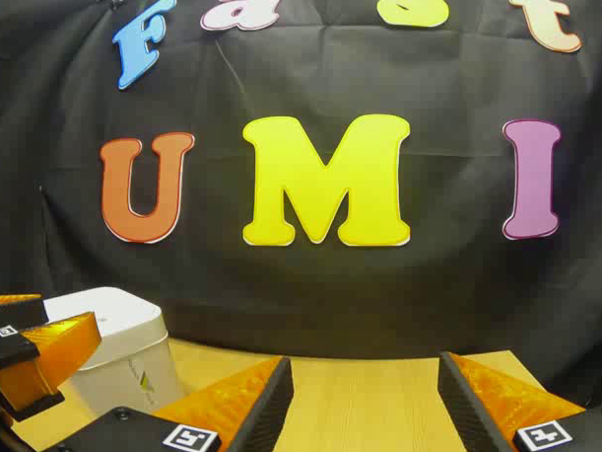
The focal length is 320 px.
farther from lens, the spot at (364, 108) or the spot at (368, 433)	The spot at (364, 108).
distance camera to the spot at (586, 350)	22.9 in.
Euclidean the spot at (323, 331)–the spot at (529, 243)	22.1 in.
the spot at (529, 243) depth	24.0 in.
